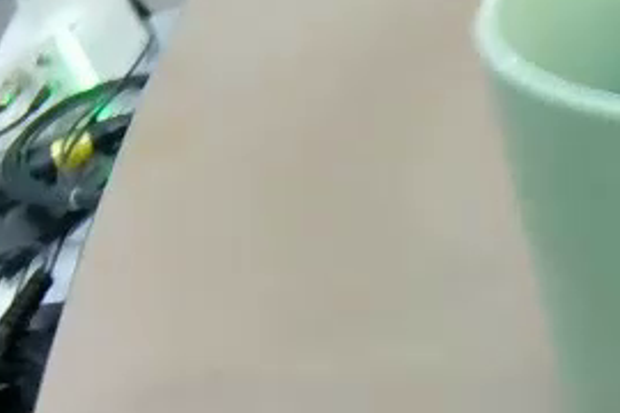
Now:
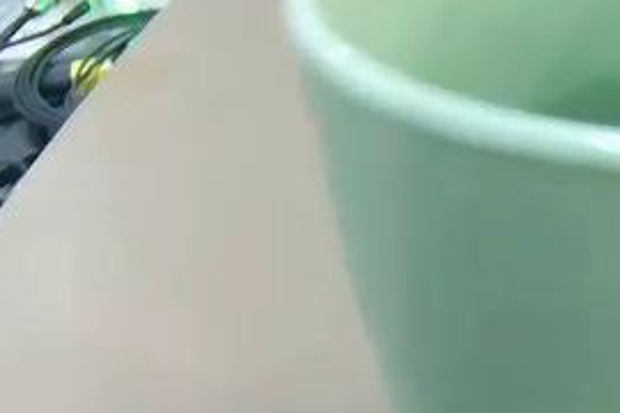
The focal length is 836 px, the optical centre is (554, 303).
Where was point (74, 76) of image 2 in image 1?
[57, 156]
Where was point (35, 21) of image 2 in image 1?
[3, 116]
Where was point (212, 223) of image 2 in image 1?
[280, 237]
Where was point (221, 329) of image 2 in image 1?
[323, 314]
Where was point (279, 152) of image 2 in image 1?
[314, 169]
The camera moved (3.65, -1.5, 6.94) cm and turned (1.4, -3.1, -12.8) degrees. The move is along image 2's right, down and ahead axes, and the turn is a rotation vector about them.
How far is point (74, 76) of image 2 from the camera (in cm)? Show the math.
In image 1: (57, 156)
Lens distortion: too large to triangulate
Depth ≈ 62.5 cm
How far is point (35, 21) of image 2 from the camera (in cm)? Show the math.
In image 1: (3, 116)
Lens distortion: too large to triangulate
Depth ≈ 67.0 cm
